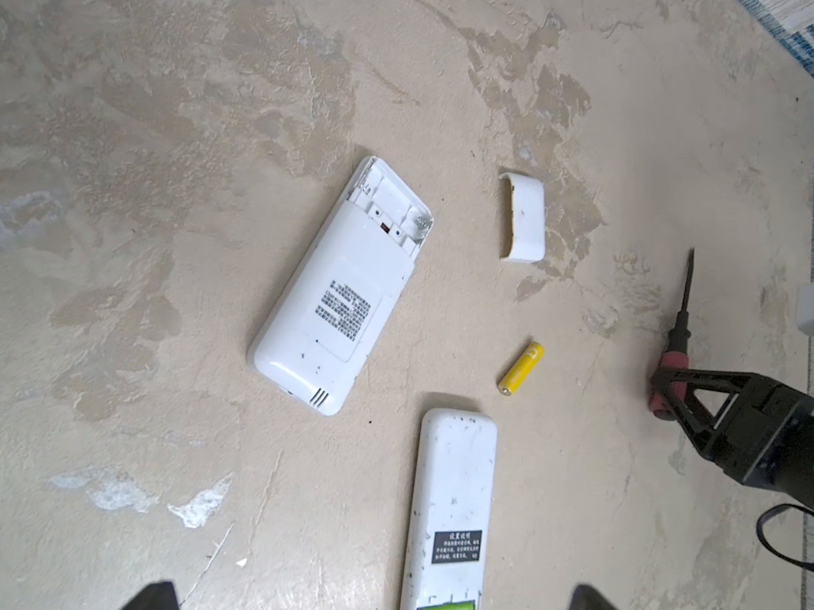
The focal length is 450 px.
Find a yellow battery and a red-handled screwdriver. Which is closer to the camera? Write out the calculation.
Yellow battery: pixel (525, 362), depth: about 30.6 cm
Red-handled screwdriver: pixel (672, 360), depth: about 38.8 cm
Depths: 30.6 < 38.8
Answer: yellow battery
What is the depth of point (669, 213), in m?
0.413
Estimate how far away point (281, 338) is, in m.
0.213
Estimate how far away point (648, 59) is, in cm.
39.7
